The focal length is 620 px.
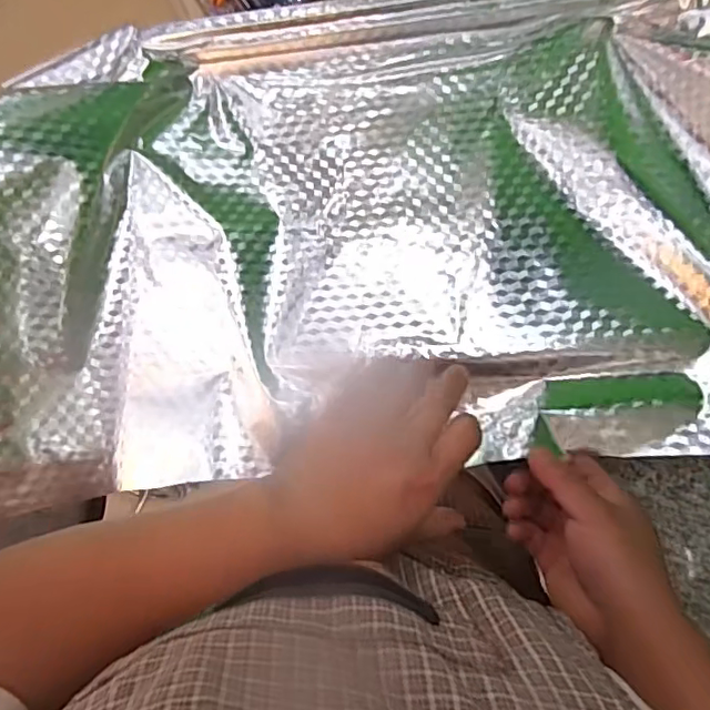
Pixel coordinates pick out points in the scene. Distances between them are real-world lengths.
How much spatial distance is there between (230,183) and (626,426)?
1.126ft

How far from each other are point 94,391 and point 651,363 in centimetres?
41.0

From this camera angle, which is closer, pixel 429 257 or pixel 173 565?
pixel 173 565

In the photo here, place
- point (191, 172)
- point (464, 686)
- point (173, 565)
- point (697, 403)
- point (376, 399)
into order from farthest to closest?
point (191, 172), point (697, 403), point (376, 399), point (173, 565), point (464, 686)

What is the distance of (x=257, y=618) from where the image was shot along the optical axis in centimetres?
26.0

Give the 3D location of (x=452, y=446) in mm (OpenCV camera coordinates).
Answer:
(54, 50, 359)

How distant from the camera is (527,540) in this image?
458mm

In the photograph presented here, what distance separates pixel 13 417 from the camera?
1.467 feet

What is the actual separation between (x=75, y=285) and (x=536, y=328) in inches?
13.65

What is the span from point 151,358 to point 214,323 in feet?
0.184

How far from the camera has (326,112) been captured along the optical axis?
494 millimetres

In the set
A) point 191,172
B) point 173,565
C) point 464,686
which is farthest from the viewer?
point 191,172

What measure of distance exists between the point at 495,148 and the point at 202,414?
1.007ft

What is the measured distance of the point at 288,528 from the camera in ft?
1.104

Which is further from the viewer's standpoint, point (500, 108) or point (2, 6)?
point (2, 6)

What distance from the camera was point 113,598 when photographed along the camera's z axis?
1.012 feet

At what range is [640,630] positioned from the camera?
0.363 meters

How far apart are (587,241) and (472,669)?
1.045ft

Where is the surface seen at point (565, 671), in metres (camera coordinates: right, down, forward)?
(0.080, 0.121, 0.257)

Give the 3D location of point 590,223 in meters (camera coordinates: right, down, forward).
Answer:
(0.171, -0.097, 0.461)

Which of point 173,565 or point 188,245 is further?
point 188,245

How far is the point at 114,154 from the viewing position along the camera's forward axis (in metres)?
0.456

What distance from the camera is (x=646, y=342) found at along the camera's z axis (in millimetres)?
450
